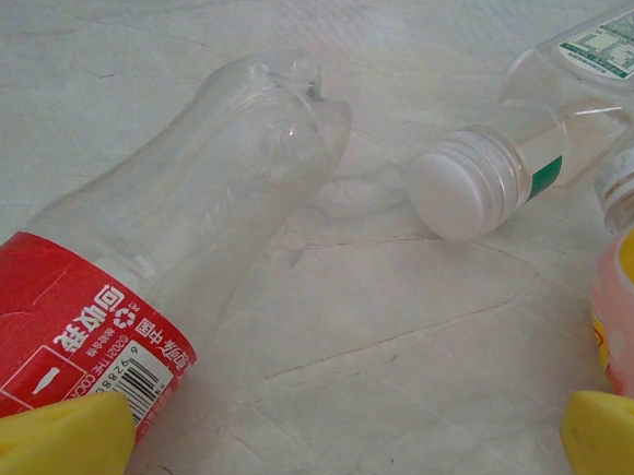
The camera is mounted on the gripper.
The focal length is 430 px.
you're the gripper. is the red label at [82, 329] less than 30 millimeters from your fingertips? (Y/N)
N
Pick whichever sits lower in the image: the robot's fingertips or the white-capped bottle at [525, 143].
The robot's fingertips.
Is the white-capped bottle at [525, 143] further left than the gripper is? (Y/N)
N
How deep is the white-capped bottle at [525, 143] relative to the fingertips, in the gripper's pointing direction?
About 9.9 centimeters.
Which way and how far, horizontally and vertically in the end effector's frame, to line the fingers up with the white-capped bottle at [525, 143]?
7.0 centimeters right, 3.8 centimeters up.
